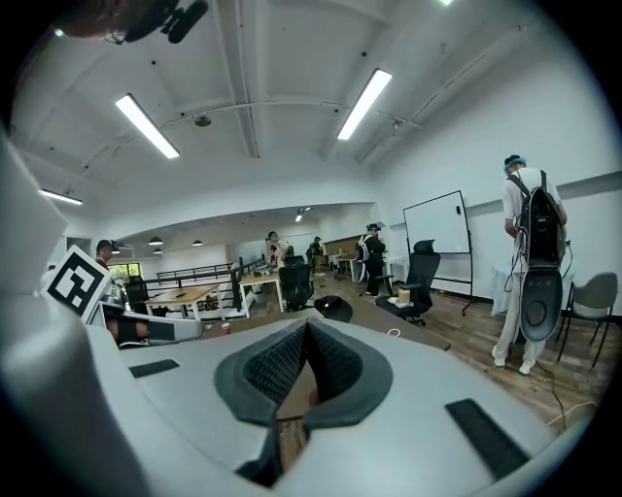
The spot at pixel x=196, y=146 is how far from the camera? (Unit: metres) Roughly is fine. Return JSON.
=> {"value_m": 2.1}
The spot at pixel x=355, y=233 is how far from the camera? (Unit: metres) Roughly is fine. Return JSON.
=> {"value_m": 4.8}
The spot at pixel x=194, y=220 is how far from the camera? (Unit: metres) Roughly is fine. Return JSON.
=> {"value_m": 2.6}
The spot at pixel x=350, y=161 is how far from the camera? (Unit: metres) Roughly is fine. Return JSON.
=> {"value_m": 3.2}
The spot at pixel x=249, y=281 is how far from the camera? (Unit: metres) Roughly is fine. Return JSON.
=> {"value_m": 2.7}
The spot at pixel x=194, y=172 is how far from the camera? (Unit: metres) Roughly is fine. Return JSON.
=> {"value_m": 2.5}
What's the length of the vector from the spot at pixel x=355, y=233 to the spot at pixel x=194, y=172? (Unit: metres) Roughly is fine. Return JSON.
=> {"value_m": 4.8}
Tell me how far into the scene the spot at pixel x=230, y=169 sits, measured from the camera. (Unit: metres) Roughly is fine. Return JSON.
=> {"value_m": 2.7}
